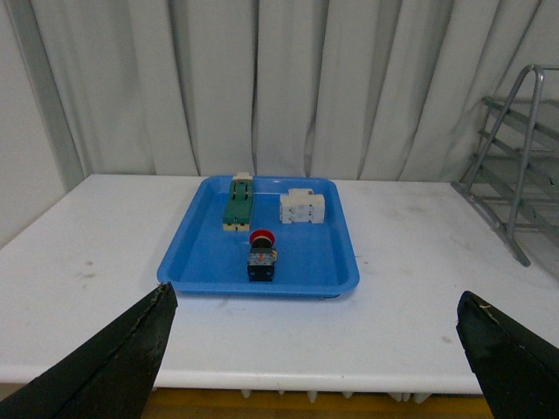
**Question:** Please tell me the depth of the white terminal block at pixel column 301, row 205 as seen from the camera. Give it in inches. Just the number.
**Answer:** 23.6

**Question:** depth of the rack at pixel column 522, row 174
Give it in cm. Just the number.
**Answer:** 52.6

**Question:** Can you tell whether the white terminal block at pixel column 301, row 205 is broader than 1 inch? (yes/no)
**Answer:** yes

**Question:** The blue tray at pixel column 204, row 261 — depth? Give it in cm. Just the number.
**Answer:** 52.5

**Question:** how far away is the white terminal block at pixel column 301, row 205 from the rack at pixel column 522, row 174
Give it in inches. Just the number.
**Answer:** 13.5

